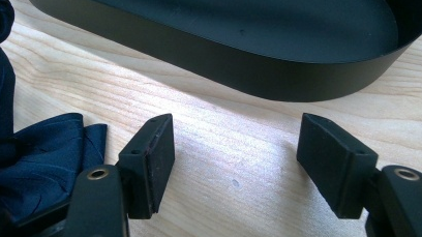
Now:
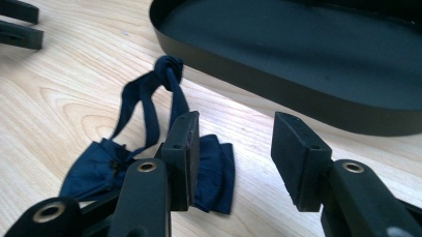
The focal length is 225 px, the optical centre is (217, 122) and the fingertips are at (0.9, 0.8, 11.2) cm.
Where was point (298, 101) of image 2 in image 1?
[207, 64]
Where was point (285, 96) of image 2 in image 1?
[188, 57]
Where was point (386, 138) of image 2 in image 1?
[307, 104]
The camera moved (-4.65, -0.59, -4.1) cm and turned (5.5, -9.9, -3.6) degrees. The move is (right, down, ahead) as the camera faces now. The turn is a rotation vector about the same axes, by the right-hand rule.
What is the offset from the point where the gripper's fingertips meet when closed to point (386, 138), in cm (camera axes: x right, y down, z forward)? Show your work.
In image 1: (307, 104)
Lens distortion: small
Corrected for the turn = (307, 104) rotated by (-5.5, 9.9, 3.6) degrees = (356, 133)
Parallax in x = 356 - 386 = -30 px
Pixels from centre = 356 - 217 = 139 px
Depth = (focal length · move right - pixels from centre · move ahead) / parallax = (225 · (-4.65) - 139 · (-4.1)) / (-30) = (-1046.25 - (-569.9)) / (-30) = -476.35 / (-30) = 15.9 cm
Right of the camera = (x - centre x) · depth / focal length = (386 - 217) · 15.9 / 225 = 11.9 cm
Down from the camera = (y - centre y) · depth / focal length = (138 - 122) · 15.9 / 225 = 1.1 cm
Offset = (right, down, depth) - fingertips = (11.9, 1.1, 15.9) - (0.9, 0.8, 11.2) = (11.0, 0.3, 4.7) cm
Between the fingers? no
